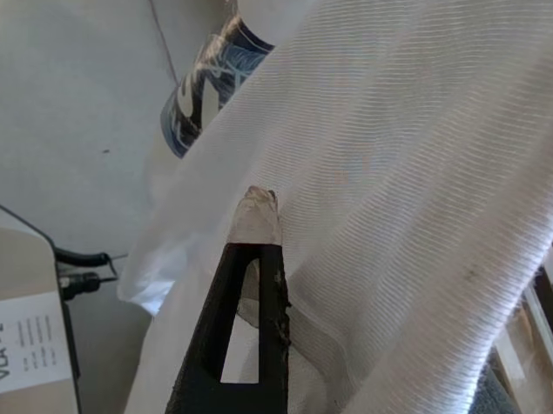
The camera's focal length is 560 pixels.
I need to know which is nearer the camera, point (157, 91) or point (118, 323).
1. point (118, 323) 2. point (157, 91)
1
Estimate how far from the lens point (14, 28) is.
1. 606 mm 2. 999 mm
2
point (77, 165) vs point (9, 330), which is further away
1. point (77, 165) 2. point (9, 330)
1
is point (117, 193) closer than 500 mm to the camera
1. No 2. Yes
1
